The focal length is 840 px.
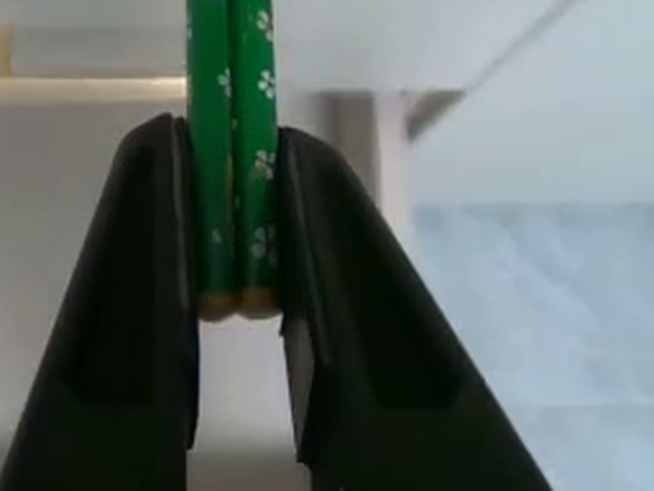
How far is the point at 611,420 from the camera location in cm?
112.7

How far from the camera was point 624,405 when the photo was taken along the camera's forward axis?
44.43 inches

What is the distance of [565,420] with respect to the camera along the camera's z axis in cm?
111.6

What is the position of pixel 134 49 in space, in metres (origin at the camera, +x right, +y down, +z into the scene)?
(-0.097, -0.098, 0.404)

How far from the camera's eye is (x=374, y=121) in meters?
0.565

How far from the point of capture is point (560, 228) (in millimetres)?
1101

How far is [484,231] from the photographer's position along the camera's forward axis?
42.70 inches

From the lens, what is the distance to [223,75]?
0.130 meters

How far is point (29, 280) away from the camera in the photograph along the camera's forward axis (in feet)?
2.073

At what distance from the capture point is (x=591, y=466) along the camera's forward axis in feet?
3.694
